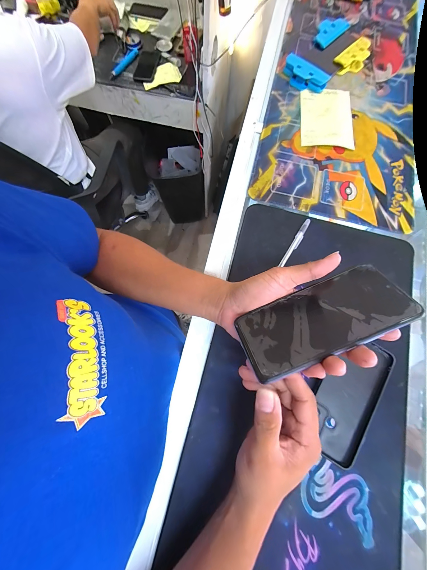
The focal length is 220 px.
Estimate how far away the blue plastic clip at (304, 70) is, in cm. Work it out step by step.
Edge pixels: (285, 64), (324, 88)
Actual size ~ 9.6 cm
Apparent size = sqrt((324 - 285)**2 + (88 - 64)**2) = 46 px
Depth = focal length * actual size / apparent size = 220 * 9.6 / 46 = 45.9 cm
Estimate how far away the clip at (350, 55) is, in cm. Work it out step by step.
Edge pixels: (337, 72), (370, 44)
Actual size ~ 9.3 cm
Apparent size = sqrt((370 - 337)**2 + (72 - 44)**2) = 43 px
Depth = focal length * actual size / apparent size = 220 * 9.3 / 43 = 47.6 cm
